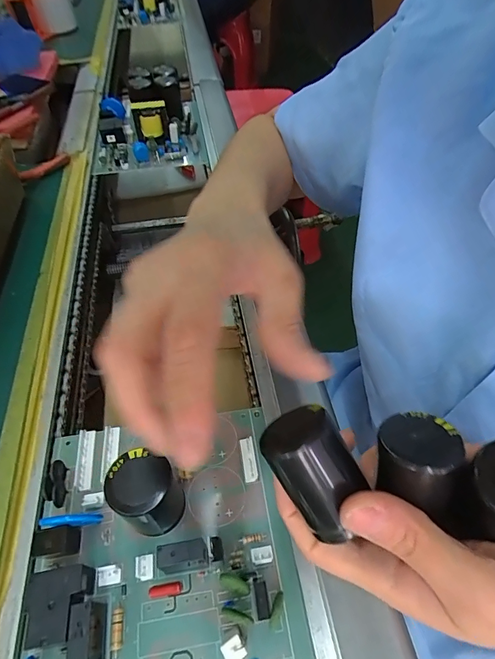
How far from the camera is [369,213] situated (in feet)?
0.774

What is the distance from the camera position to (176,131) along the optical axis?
0.516 m

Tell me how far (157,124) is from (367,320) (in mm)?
418

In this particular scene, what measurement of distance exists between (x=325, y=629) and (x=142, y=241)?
485mm

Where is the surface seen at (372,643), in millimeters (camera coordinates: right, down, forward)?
(62, 155, 189)

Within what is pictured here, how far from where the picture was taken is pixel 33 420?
25.8 cm

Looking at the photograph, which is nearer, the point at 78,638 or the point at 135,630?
the point at 78,638

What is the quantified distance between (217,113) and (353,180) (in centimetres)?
49.6

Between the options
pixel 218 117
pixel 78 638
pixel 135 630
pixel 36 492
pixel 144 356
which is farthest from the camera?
pixel 218 117

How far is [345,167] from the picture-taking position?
0.278 meters

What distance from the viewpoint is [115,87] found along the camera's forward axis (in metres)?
0.760

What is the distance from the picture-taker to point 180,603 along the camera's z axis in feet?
0.672

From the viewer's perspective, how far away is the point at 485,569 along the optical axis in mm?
142

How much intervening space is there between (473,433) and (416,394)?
0.036 m

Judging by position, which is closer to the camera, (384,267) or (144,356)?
(144,356)

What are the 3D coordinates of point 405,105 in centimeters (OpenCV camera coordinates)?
(8.8, -12.4, 21.2)

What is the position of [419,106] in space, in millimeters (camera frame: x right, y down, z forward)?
(94, -122, 210)

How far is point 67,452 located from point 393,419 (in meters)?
0.211

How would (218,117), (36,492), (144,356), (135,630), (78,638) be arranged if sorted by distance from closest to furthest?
(144,356) → (78,638) → (135,630) → (36,492) → (218,117)

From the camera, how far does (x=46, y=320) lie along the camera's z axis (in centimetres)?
31.2

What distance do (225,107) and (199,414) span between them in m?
0.678

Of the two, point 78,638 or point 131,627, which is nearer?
point 78,638

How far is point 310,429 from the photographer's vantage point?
165 mm
